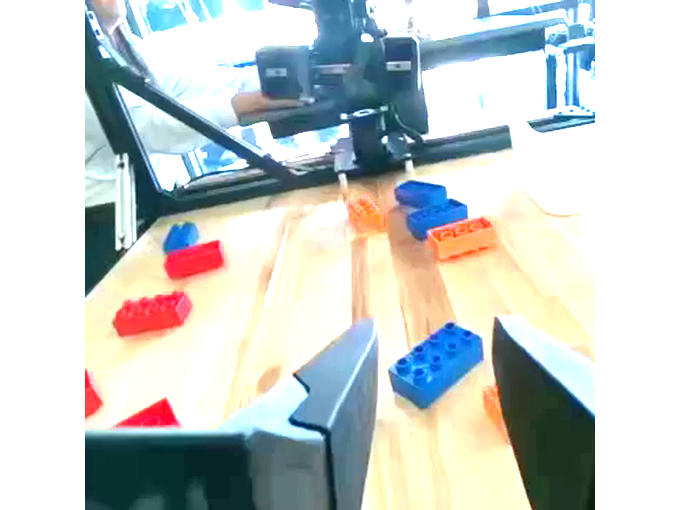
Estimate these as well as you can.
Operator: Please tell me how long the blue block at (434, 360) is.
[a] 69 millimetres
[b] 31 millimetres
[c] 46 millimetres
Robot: a
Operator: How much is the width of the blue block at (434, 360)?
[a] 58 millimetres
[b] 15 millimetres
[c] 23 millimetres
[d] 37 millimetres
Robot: d
